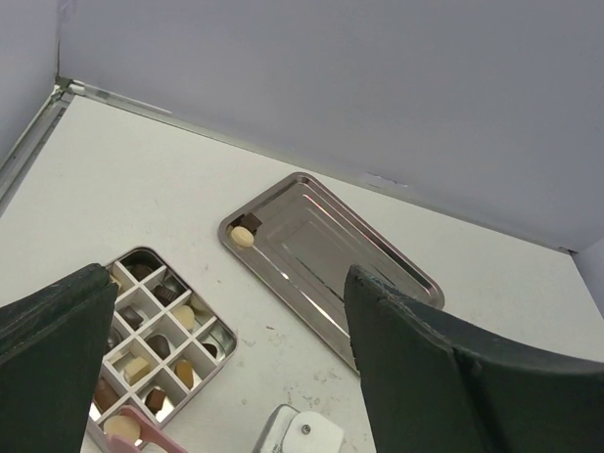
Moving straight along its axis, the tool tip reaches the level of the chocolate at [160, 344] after 11.8 cm.
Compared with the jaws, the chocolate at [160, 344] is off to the left.
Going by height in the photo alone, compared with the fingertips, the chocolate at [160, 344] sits lower.
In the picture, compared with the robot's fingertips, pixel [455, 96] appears higher.
